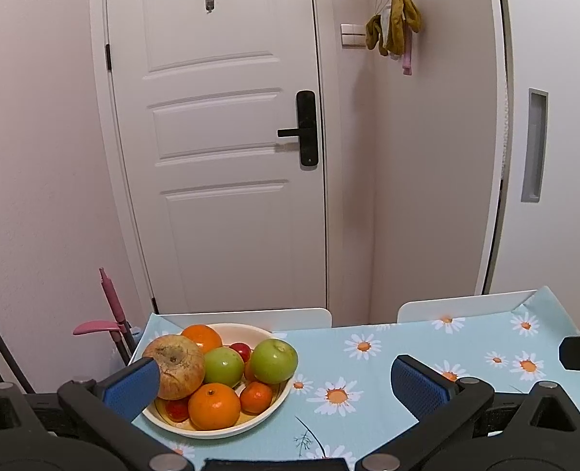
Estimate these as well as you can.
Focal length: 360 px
Determine the additional camera distance of the point at 166,68 over the point at 268,385. (Unit: cm) Digits only.
=> 78.0
Could you figure out which of the point at 365,312 and the point at 525,429 is farther away?
=> point at 365,312
how far the point at 248,427 from the point at 365,312
(Unit: cm) Digits only.
=> 129.6
If I'm looking through this camera, how far away is the point at 248,427 in cm? Digits only.
=> 33.2
From the point at 290,317, how far is the point at 525,429 in cm? Digits only.
=> 47.1
In terms of depth, which comes first from the camera: the point at 57,133 or the point at 290,317?
=> point at 290,317
how far the point at 268,385 from the point at 166,68
(Unit: cm) Digits only.
=> 118.3
